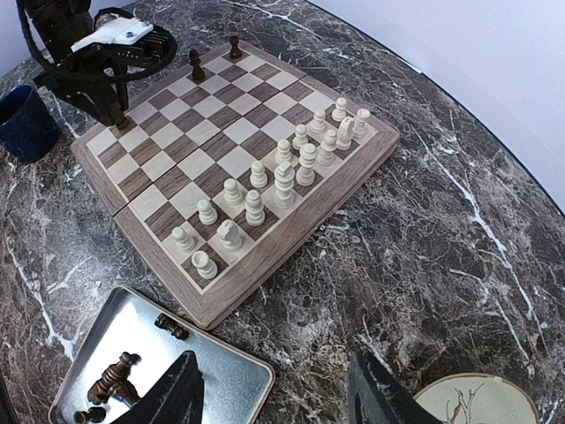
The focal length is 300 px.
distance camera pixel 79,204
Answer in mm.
307 mm.
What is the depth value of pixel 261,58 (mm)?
381 mm.
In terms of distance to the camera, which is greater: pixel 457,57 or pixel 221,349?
Pixel 457,57.
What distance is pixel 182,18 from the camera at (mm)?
501 mm.
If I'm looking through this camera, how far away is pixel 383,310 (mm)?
255 mm.
